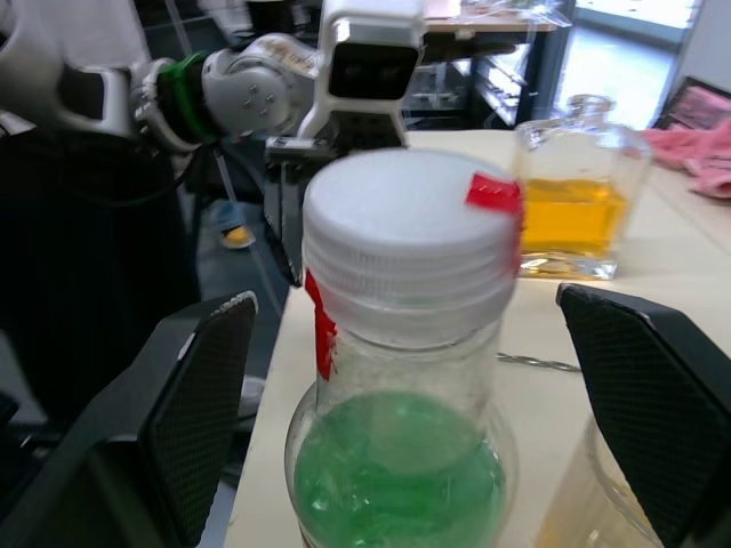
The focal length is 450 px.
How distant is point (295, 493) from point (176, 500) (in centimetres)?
2.5

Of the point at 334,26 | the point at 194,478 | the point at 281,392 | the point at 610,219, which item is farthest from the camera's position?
the point at 610,219

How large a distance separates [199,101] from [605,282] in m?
0.350

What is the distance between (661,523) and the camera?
70 mm

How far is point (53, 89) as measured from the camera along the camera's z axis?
305mm

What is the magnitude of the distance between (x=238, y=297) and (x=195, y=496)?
0.120 feet

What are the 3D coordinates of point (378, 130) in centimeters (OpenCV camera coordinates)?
(0.7, -7.1, 23.3)

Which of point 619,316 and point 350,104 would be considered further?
point 350,104

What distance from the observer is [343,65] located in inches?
8.15

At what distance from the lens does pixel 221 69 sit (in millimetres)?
296

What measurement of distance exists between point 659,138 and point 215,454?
0.686 metres

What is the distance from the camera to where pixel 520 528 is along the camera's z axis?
20.5 centimetres

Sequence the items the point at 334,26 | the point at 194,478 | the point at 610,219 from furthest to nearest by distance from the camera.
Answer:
the point at 610,219, the point at 334,26, the point at 194,478

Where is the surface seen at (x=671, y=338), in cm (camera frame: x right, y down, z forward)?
(4.7, 1.1, 6.8)

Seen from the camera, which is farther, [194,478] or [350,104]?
[350,104]

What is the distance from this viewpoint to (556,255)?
1.211ft

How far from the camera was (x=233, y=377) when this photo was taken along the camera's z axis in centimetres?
8.3

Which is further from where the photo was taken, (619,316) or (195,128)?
(195,128)

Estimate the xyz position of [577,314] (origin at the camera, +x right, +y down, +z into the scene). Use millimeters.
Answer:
(45, 10, 95)

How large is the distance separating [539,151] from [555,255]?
8.8 cm

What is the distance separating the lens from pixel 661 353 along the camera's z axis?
0.222ft

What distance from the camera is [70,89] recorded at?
0.316 meters

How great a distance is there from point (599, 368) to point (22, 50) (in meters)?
0.352
